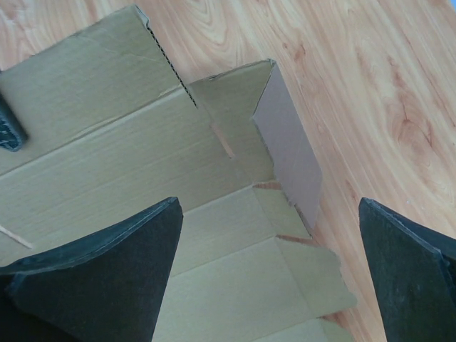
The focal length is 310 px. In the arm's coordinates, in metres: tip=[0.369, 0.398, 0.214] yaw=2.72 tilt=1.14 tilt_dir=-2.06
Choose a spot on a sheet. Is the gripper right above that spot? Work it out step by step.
Sheet: pixel (114, 171)
Going straight down, the gripper lands at: (242, 230)
Offset right in the image ≈ -0.088 m
Offset up in the image ≈ 0.028 m
Image right, in the arm's axes = (cos(yaw), sin(yaw)) = (cos(2.72), sin(2.72)) = (-0.912, 0.409)
Image up, in the arm's axes = (-sin(yaw), cos(yaw)) = (-0.409, -0.912)
Move = offset right × image right + offset up × image up = -0.088 × (-0.912, 0.409) + 0.028 × (-0.409, -0.912) = (0.069, -0.062) m
Target = tip + move = (0.369, 0.398) + (0.069, -0.062) = (0.438, 0.336) m
Distance to move = √(0.069² + (-0.062)²) = 0.093 m
Lined up (within 0.02 m)? 0.093 ≥ 0.02, so no
